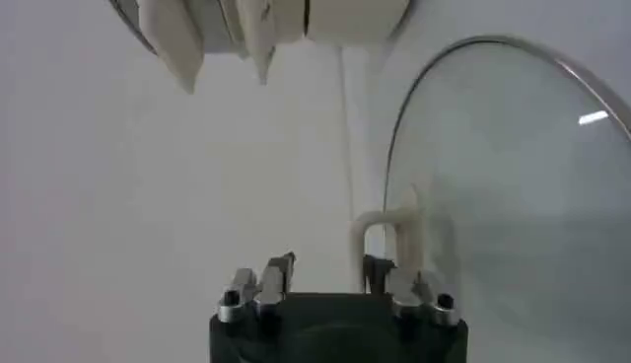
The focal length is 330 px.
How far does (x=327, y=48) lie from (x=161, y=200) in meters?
0.389

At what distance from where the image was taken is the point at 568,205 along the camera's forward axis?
0.438 ft

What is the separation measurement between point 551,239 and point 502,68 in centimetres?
8.7

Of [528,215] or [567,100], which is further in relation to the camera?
[528,215]

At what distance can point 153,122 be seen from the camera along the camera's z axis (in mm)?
545

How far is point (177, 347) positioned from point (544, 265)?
0.549 m

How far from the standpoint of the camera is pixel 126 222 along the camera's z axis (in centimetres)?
53.1

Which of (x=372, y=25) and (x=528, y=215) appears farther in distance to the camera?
(x=372, y=25)

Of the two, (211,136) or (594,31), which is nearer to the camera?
(594,31)

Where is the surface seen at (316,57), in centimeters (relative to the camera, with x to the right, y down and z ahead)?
(0.7, -22.1, 57.9)

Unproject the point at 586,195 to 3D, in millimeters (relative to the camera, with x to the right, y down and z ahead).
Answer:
(106, 5, 126)

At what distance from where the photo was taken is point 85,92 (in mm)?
539

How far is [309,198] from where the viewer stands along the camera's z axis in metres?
0.559

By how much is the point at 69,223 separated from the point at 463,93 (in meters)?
0.597

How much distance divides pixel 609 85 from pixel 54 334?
0.703 m

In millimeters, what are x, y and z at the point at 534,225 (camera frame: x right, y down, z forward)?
(105, 20, 153)

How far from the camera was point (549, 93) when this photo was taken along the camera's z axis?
13.9 cm

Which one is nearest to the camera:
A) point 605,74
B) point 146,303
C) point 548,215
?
point 605,74

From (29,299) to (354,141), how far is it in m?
0.571

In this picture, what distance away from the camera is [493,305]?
0.187 m

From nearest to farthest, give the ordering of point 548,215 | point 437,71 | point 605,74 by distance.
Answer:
point 605,74 < point 548,215 < point 437,71

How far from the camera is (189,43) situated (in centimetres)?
23.5

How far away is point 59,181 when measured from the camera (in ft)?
1.725
